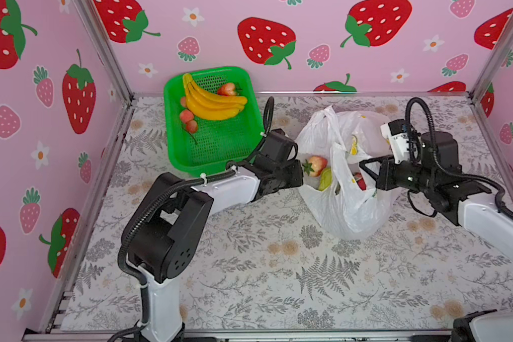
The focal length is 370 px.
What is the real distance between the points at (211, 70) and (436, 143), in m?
0.748
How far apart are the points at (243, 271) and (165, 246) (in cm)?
41.2
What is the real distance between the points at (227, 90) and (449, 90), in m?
0.766
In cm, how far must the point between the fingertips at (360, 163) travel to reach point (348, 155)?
4.3
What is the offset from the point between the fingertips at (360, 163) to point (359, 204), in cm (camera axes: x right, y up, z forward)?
-0.8, -8.9, -3.3
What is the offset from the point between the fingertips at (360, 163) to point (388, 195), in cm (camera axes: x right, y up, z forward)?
6.6, -7.6, 0.3
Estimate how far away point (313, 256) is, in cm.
89.7
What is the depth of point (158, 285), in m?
0.537
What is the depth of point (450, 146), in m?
0.670
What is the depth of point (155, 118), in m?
1.183
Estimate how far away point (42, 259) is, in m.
0.860
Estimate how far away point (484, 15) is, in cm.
106.1
